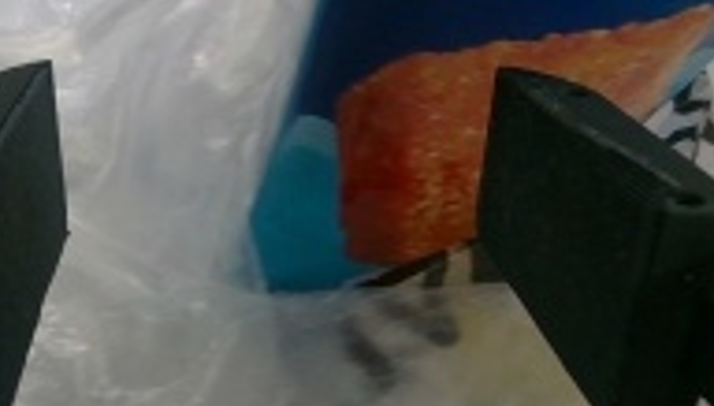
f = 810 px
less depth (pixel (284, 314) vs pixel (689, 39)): Pixel (689, 39).
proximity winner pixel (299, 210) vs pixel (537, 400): Pixel (299, 210).
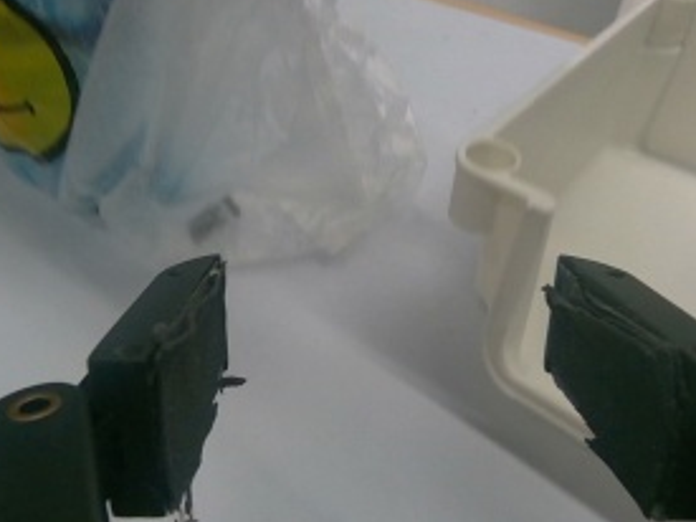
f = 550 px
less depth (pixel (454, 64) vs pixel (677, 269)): Pixel (677, 269).
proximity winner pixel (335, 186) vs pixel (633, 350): Pixel (633, 350).
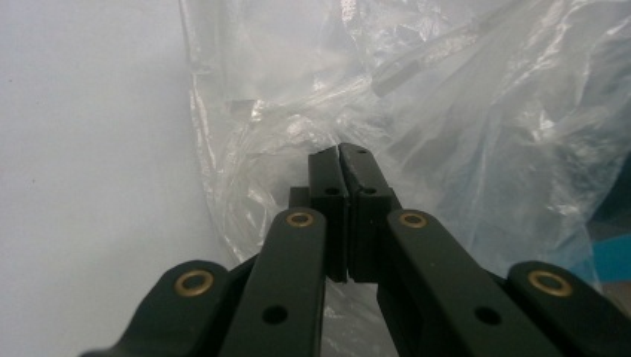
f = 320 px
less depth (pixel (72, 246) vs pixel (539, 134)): Pixel (72, 246).
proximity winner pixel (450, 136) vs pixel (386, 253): Pixel (386, 253).
